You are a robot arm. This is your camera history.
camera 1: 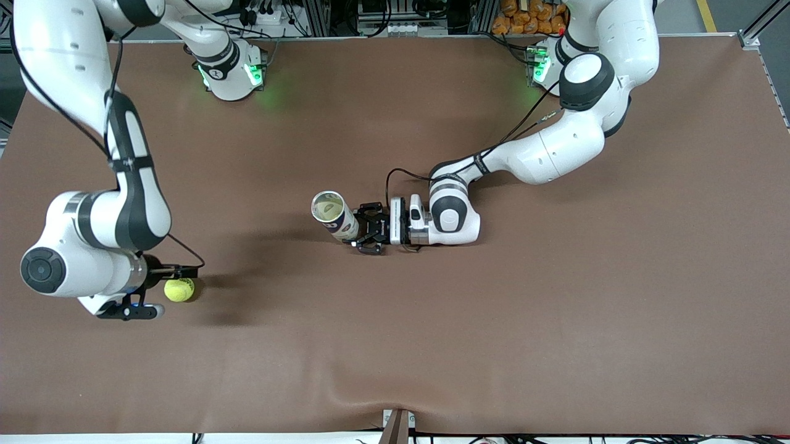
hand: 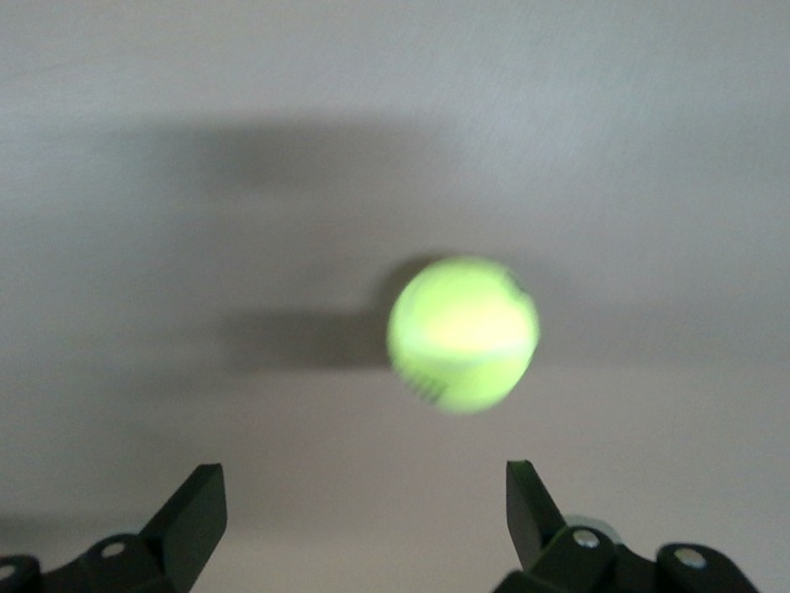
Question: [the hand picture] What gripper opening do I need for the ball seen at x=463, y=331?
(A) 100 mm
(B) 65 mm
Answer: B

